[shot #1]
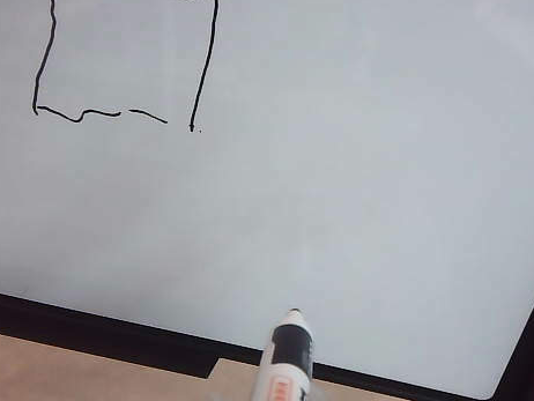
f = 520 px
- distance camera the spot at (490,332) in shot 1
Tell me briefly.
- Maybe 36.3 centimetres.
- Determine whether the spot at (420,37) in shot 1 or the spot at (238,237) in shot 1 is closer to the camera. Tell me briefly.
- The spot at (420,37) in shot 1 is nearer.
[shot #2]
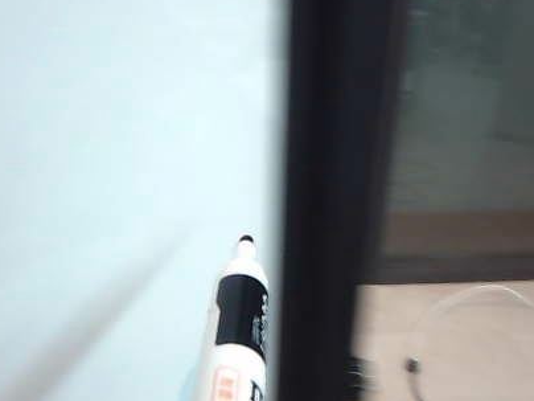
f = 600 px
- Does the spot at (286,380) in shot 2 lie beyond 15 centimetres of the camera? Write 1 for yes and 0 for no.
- 1
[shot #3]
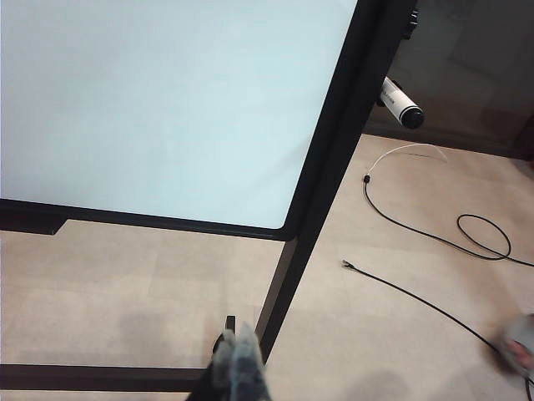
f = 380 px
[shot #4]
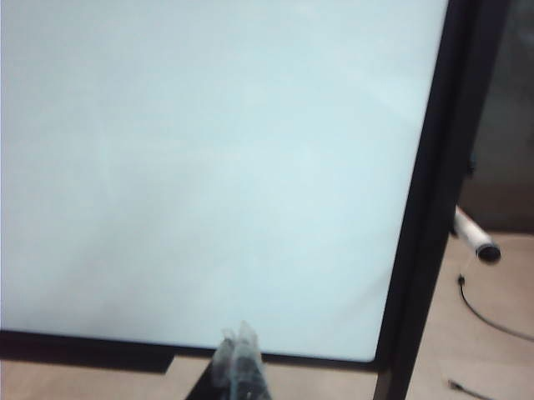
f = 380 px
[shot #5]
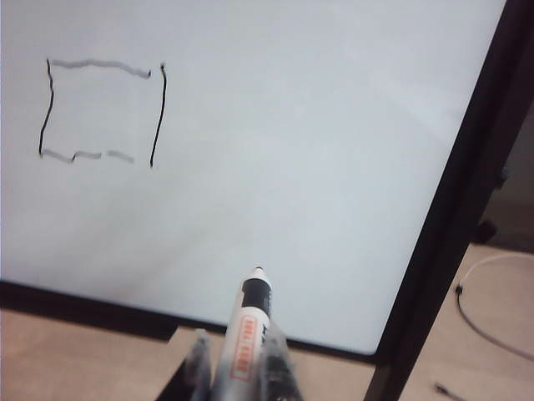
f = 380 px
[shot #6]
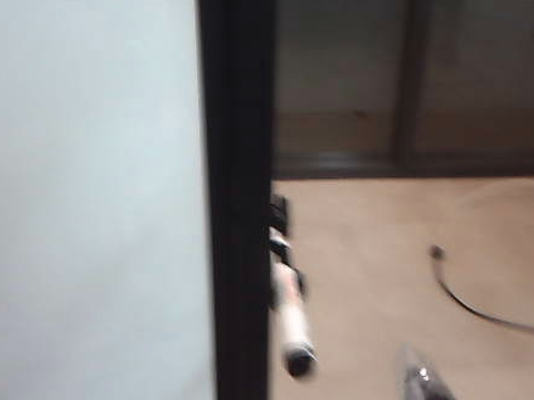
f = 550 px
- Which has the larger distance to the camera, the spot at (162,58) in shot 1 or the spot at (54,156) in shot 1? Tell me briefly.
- It's the spot at (54,156) in shot 1.
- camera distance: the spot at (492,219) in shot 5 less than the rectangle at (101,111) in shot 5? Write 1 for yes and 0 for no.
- 0
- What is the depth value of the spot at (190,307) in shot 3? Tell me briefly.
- It's roughly 112.4 centimetres from the lens.
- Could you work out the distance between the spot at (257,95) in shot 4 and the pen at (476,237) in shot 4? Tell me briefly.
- Just about 20.1 centimetres.
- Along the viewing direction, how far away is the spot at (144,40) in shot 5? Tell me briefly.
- Depth: 29.7 centimetres.
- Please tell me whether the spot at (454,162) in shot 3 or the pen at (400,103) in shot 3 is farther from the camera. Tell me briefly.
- The spot at (454,162) in shot 3 lies farther out.
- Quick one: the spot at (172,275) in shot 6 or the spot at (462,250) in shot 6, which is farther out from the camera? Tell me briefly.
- I think the spot at (462,250) in shot 6.
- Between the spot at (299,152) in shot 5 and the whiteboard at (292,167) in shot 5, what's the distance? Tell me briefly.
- Somewhere around 1.5 centimetres.
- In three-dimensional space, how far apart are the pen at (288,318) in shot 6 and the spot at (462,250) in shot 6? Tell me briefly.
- Estimated: 164.8 centimetres.
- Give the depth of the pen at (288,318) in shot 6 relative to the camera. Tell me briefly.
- Around 31.4 centimetres.
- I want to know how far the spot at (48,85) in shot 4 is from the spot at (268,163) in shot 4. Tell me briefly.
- I'd say 18.8 centimetres.
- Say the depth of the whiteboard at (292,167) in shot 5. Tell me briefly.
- Maybe 32.6 centimetres.
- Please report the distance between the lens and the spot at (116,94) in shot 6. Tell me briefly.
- Looks like 27.1 centimetres.
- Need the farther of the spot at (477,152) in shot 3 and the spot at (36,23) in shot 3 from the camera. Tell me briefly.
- The spot at (477,152) in shot 3 is farther.
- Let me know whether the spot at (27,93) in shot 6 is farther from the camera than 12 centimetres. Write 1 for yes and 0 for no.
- 1
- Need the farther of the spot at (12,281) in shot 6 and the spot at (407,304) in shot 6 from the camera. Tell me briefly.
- The spot at (407,304) in shot 6 is further.
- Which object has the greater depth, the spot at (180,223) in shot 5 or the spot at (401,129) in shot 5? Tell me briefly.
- My answer is the spot at (180,223) in shot 5.
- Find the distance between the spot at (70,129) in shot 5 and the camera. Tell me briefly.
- It's 33.8 centimetres away.
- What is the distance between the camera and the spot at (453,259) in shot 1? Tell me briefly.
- The depth is 34.3 centimetres.
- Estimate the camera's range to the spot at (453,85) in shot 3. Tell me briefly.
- The spot at (453,85) in shot 3 sits about 216.7 centimetres away.
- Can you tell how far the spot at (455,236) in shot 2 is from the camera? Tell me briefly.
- That's 228.3 centimetres.
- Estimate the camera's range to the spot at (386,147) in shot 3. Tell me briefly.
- Estimated at 217.0 centimetres.
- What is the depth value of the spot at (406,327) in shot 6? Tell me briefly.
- It's about 152.8 centimetres away.
